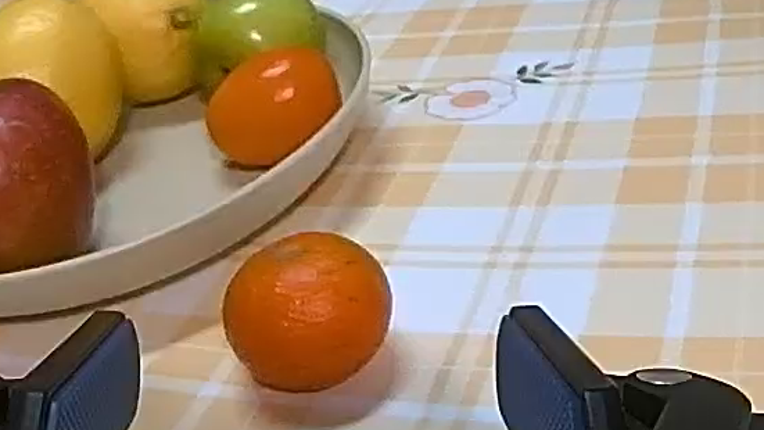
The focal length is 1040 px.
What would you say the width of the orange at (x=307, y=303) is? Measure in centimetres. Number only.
3.7

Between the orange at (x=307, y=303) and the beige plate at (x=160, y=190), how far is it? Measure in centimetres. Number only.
12.4

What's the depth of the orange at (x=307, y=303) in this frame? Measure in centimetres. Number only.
21.9

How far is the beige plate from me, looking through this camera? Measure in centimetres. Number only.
33.2

